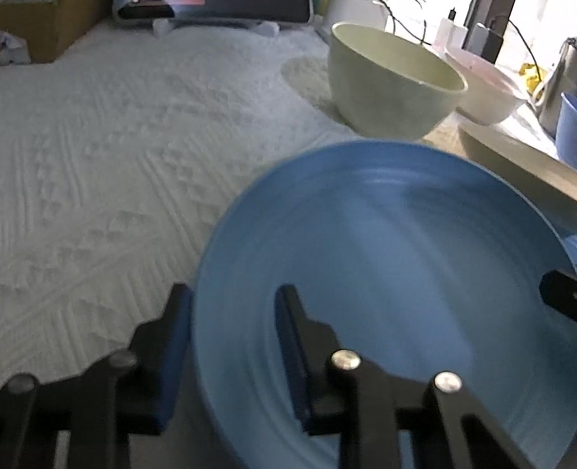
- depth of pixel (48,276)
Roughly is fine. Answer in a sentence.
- Relative to the camera, pixel (48,276) sits at a depth of 13 centimeters.
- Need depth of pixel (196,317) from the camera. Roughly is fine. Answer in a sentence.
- Pixel (196,317) has a depth from the camera of 11 centimeters.
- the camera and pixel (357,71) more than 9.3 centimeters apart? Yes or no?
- Yes.
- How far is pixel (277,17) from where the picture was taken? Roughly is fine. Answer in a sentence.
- The camera sees pixel (277,17) at a depth of 36 centimeters.
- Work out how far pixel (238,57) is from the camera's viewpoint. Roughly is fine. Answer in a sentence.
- In this image, the depth of pixel (238,57) is roughly 30 centimeters.
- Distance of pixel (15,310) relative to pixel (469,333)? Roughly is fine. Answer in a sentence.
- Pixel (469,333) and pixel (15,310) are 22 centimeters apart.
